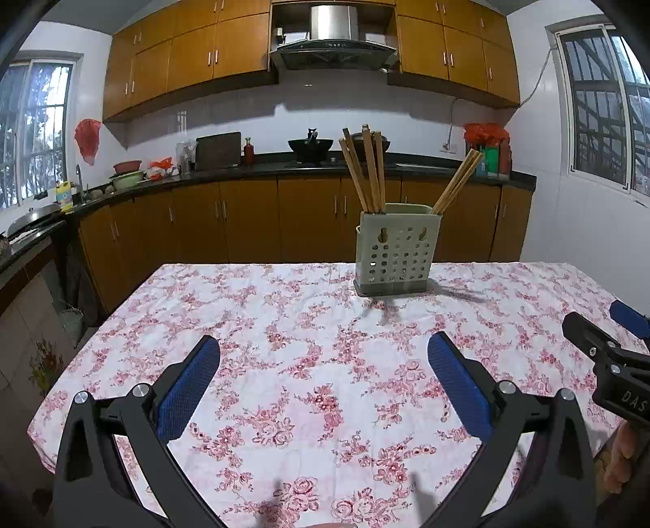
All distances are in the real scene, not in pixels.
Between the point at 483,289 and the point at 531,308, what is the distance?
0.379 feet

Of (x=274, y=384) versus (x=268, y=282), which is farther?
(x=268, y=282)

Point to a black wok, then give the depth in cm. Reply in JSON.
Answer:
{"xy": [310, 147], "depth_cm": 151.9}

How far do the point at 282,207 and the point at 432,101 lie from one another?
1590mm

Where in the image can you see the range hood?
(333, 45)

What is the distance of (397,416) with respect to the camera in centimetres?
21.1

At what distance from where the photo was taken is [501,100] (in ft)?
4.464

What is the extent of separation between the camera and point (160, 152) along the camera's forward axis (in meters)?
1.816

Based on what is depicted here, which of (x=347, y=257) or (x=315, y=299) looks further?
(x=347, y=257)

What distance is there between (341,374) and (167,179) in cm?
191.1

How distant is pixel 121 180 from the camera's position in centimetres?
158.5

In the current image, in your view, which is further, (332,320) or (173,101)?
(173,101)

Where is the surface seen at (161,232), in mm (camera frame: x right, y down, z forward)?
(-1203, -233, 1560)

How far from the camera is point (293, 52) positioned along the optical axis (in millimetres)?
1226

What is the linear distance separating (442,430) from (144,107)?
259.2 cm

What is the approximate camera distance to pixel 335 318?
0.369 m

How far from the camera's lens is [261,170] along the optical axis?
1.441m

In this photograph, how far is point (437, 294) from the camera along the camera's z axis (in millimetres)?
424

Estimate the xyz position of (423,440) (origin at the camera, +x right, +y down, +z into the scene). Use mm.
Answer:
(95, 168, 181)

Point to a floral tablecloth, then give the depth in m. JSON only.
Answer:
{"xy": [309, 378], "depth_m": 0.265}
